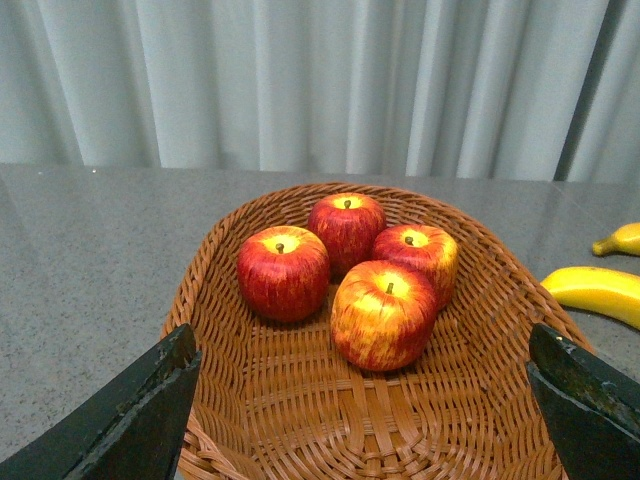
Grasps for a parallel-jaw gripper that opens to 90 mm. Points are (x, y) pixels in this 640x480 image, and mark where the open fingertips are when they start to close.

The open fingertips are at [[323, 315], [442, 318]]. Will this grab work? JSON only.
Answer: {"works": true}

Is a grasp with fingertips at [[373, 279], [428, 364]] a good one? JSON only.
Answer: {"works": true}

